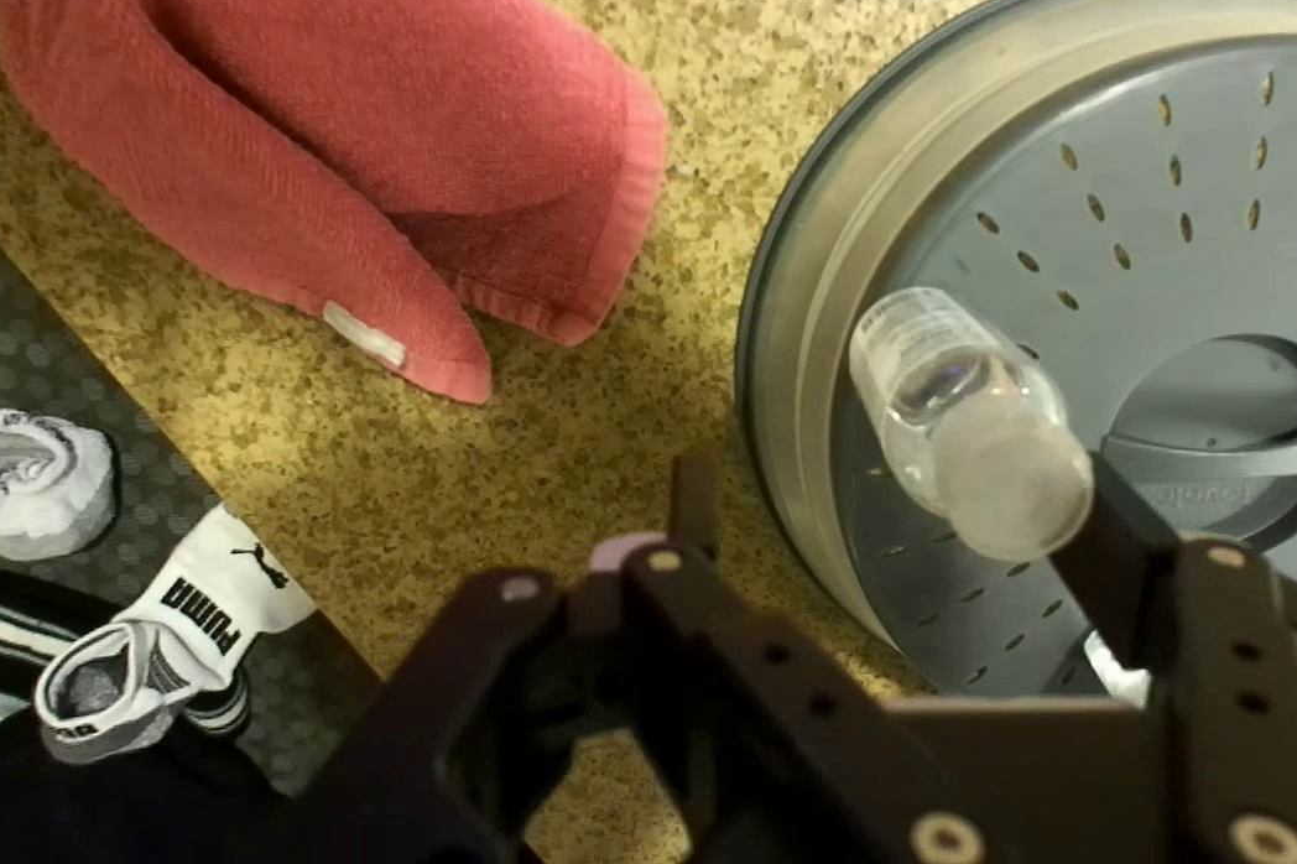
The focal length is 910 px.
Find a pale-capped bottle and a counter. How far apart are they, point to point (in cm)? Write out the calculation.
Pale-capped bottle: at (957, 406), depth: about 16.1 cm
Counter: at (488, 492), depth: about 34.1 cm
Gap in the image plane: about 13.4 cm
Depth gap = 34.1 - 16.1 = 18.0 cm
Total distance = sqrt(gap in the image plane^2 + depth gap^2) = sqrt(13.4^2 + 18.0^2) = 22.4 cm
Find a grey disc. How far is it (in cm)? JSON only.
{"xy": [1243, 281], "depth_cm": 23.1}
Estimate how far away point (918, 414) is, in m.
0.171
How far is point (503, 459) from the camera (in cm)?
33.7
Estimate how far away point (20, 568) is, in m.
0.544
